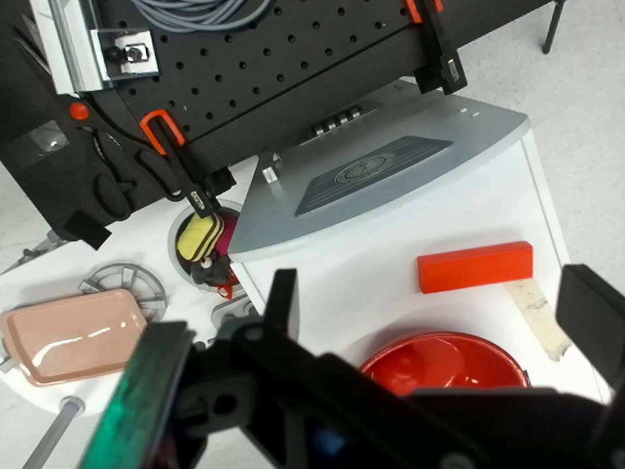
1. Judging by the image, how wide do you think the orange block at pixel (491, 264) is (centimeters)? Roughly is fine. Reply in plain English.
The real width of the orange block at pixel (491, 264) is roughly 3 cm.
